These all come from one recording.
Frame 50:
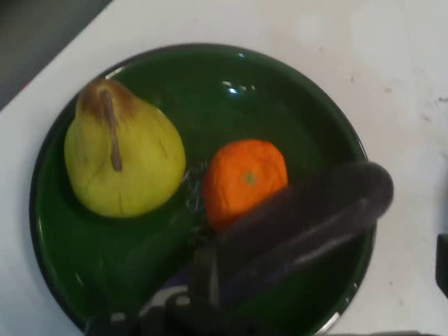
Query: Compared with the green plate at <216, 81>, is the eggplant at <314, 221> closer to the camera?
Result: Yes
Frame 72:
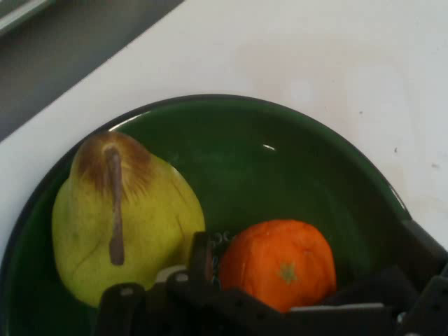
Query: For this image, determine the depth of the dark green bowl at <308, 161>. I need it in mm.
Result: ~271 mm
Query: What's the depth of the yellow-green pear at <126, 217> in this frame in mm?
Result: ~169 mm
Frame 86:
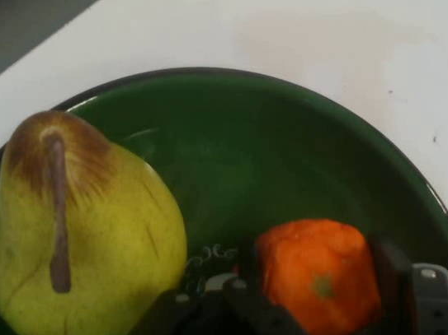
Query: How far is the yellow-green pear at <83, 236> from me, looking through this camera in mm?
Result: ~150 mm
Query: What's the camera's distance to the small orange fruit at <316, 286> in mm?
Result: ~160 mm
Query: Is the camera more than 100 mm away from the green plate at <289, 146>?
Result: Yes
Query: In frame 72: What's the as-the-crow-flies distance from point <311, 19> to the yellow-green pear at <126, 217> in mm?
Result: ~244 mm
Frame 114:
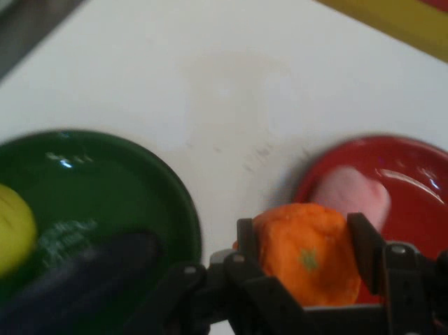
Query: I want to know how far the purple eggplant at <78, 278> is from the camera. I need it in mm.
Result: ~302 mm
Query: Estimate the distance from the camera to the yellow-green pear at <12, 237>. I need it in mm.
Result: ~306 mm
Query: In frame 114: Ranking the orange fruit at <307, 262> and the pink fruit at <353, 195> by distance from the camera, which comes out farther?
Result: The pink fruit
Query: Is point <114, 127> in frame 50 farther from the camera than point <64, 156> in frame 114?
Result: No
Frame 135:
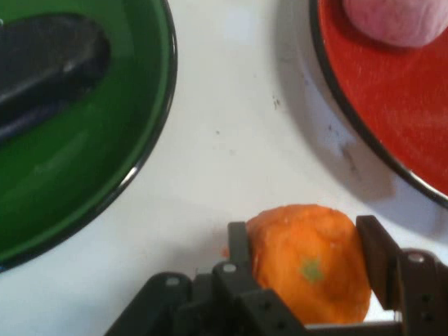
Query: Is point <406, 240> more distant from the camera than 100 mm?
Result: Yes
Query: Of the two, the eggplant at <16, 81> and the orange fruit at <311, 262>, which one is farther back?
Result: The eggplant
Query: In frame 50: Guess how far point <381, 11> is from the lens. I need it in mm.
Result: ~426 mm
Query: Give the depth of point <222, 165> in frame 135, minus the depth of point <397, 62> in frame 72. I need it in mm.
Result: -69 mm
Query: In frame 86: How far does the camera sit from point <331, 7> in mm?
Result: ~303 mm
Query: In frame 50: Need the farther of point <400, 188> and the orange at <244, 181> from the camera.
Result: Point <400, 188>
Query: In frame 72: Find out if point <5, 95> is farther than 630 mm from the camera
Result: No
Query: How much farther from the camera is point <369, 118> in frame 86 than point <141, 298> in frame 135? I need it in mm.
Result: 153 mm
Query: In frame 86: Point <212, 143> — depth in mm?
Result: ~248 mm
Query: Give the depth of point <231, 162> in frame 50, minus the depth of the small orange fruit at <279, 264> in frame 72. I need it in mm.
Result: 108 mm
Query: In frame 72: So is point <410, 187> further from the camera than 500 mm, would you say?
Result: No
